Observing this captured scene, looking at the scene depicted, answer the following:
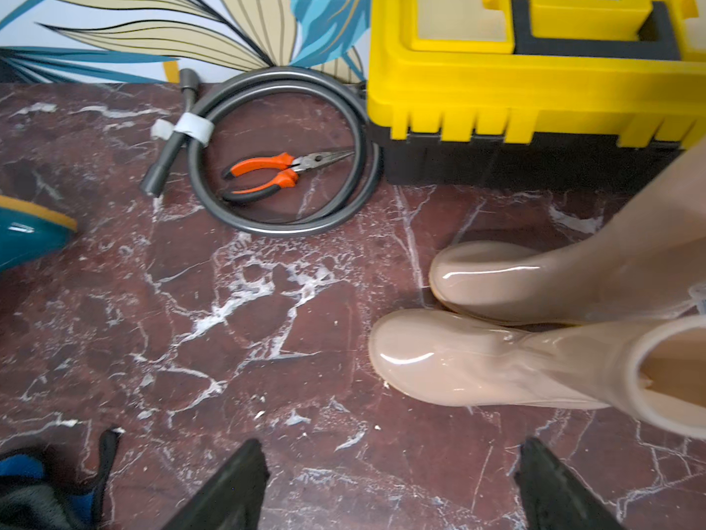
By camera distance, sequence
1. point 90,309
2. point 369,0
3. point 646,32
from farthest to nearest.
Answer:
point 90,309 > point 369,0 > point 646,32

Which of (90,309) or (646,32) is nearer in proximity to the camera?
(646,32)

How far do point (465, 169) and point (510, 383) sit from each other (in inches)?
8.48

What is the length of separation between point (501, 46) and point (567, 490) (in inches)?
10.84

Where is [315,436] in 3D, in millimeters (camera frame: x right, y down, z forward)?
(-36, 165, 353)

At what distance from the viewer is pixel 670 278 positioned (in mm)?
217

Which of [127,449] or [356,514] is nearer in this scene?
[356,514]

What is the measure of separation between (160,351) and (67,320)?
11.3 cm

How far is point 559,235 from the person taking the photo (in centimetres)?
38.1

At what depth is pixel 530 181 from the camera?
37.5cm

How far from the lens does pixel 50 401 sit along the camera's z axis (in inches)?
15.38

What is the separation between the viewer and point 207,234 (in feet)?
1.39

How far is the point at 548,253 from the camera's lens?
0.968 ft

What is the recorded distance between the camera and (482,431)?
1.103 feet

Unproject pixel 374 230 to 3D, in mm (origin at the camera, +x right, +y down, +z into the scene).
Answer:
(29, -39, 405)

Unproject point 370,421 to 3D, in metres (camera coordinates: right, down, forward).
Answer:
(0.020, 0.153, 0.351)

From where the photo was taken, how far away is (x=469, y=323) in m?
0.31

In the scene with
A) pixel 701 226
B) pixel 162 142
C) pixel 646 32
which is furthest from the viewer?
pixel 162 142

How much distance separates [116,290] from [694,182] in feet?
1.74

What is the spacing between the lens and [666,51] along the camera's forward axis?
23.1cm

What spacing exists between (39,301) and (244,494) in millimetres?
468

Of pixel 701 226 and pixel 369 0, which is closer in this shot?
pixel 701 226

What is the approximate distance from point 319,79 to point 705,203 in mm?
417
